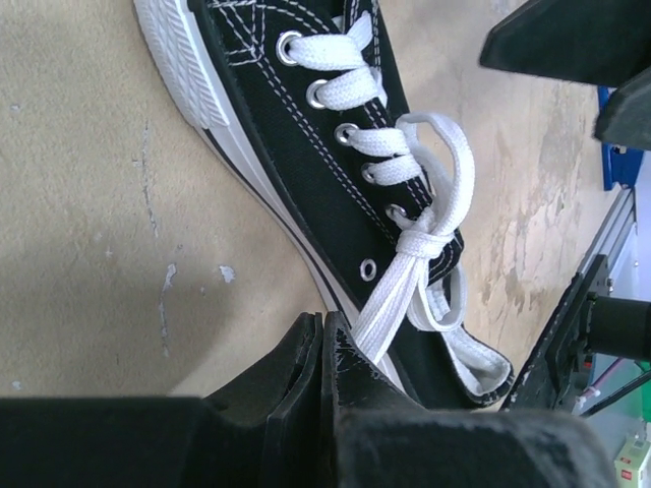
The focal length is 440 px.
From where the picture was taken, the knot at <420, 242> is about 5.6 inches away.
The estimated depth of point <403, 370> from the camera is 7.5 inches.
The depth of point <509, 56> is 6.0 inches.
From where the picture was taken, point <50, 86> is about 4.7 inches away.
For point <361, 275> versus point <135, 63>, the deeper object is point <361, 275>.
As far as I can tell, point <455, 298> is 7.1 inches from the camera.
Point <416, 314> sits 6.2 inches from the camera.
